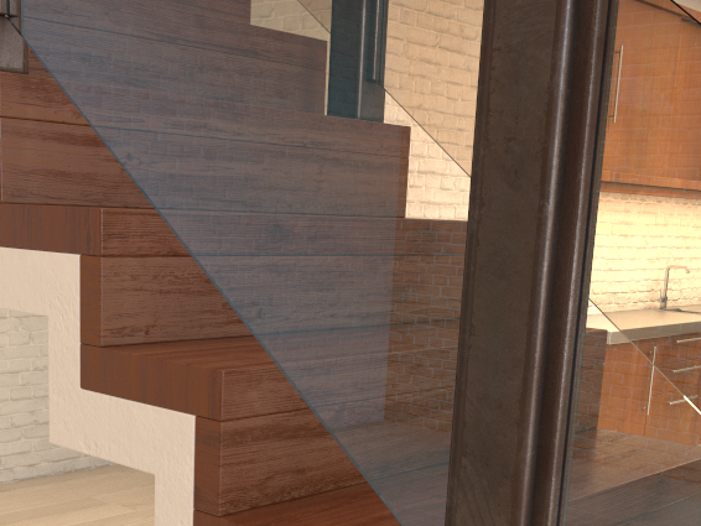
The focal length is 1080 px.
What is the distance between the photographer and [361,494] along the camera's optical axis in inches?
58.9

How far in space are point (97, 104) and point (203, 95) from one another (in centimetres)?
22

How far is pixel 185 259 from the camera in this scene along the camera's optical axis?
1.60 m

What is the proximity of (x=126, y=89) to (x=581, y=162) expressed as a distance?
712mm

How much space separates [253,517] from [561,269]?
54cm

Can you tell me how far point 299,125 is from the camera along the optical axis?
4.30 feet

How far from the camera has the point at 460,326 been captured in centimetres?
114

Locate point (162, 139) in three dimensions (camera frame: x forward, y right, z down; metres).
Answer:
(1.47, -0.25, -0.16)

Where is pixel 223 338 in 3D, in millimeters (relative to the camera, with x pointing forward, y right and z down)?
(1670, -196, 116)

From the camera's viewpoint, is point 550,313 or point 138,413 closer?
point 550,313

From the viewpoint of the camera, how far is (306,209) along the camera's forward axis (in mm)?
1305

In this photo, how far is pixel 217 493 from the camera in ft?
4.40

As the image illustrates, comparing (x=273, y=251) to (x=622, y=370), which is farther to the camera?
(x=273, y=251)

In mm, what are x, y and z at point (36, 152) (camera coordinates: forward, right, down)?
(1695, -483, -167)

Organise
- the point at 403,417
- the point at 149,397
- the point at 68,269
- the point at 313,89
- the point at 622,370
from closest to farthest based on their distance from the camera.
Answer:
the point at 622,370 → the point at 403,417 → the point at 313,89 → the point at 149,397 → the point at 68,269

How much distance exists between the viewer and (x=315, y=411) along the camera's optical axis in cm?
130

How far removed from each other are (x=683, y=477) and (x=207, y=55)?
0.79 meters

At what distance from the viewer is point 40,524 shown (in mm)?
4910

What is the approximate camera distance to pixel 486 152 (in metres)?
1.10

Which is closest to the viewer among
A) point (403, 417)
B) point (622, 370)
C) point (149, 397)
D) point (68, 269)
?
point (622, 370)

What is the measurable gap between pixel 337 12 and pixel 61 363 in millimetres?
648

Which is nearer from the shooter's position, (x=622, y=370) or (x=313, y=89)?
(x=622, y=370)

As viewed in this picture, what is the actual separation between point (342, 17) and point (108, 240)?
0.46 meters
